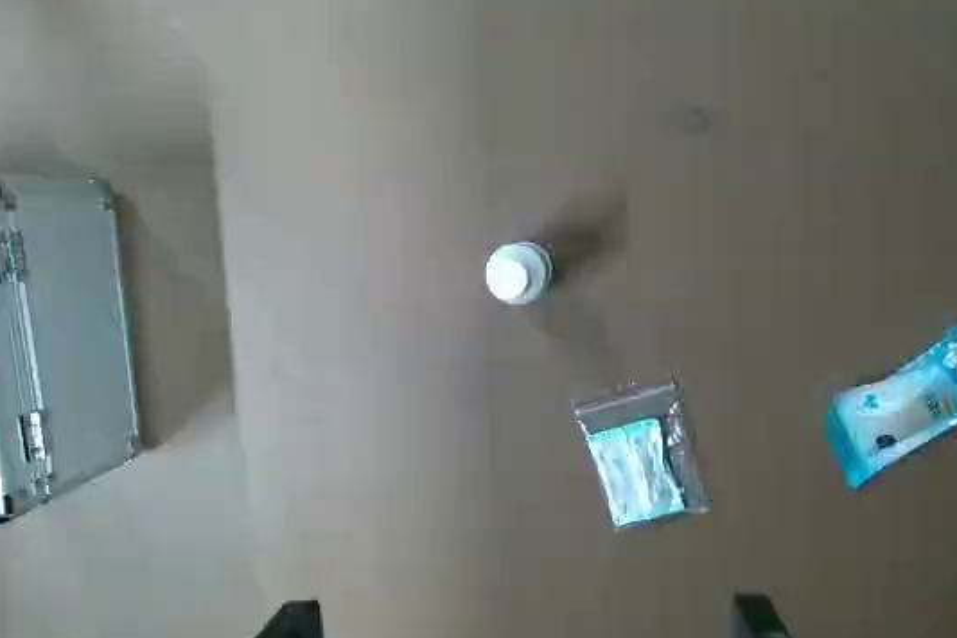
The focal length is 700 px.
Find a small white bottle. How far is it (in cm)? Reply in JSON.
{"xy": [519, 270], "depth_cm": 50.3}
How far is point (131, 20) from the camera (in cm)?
56.8
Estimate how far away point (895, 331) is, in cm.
57.6
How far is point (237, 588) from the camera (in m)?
0.668
